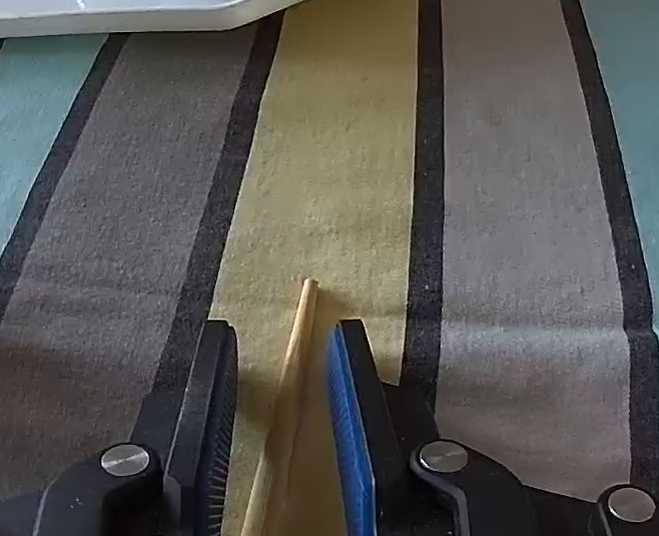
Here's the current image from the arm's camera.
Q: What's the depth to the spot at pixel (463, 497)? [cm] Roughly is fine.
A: 8 cm
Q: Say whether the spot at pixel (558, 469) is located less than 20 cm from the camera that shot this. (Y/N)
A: Y
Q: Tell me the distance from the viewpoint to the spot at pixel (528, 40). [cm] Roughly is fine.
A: 18 cm
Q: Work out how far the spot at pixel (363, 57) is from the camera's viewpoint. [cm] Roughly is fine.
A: 18 cm
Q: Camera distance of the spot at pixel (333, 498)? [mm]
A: 116 mm
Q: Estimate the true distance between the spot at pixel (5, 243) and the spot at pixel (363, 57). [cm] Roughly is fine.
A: 12 cm
